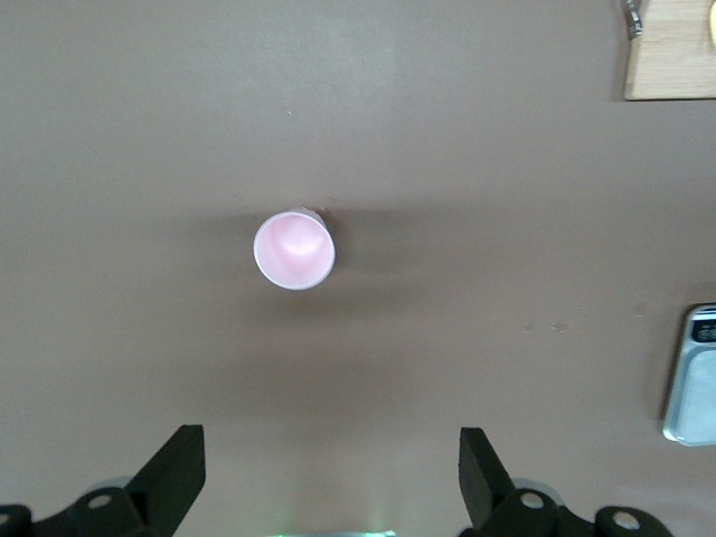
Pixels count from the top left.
<question>By how much, and which way, is the pink cup at pixel column 294, row 251 off to the side of the gripper? Reply in plain English.</question>
<answer>Just about 6.3 centimetres to the left.</answer>
<question>vertical offset of the pink cup at pixel column 294, row 251 from the tool axis in the gripper frame? Reply in plain English.</question>
<answer>Offset is 5.9 centimetres up.</answer>
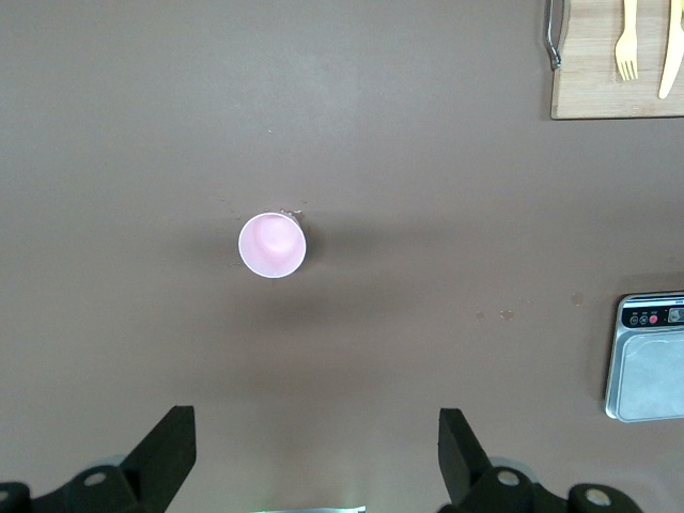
<question>By how much, and which way, is the pink cup at pixel column 271, row 243 off to the side of the gripper? Reply in plain English.</question>
<answer>Just about 8.4 centimetres to the left.</answer>
<question>vertical offset of the pink cup at pixel column 271, row 243 from the tool axis in the gripper frame? Reply in plain English.</question>
<answer>Offset is 5.3 centimetres up.</answer>
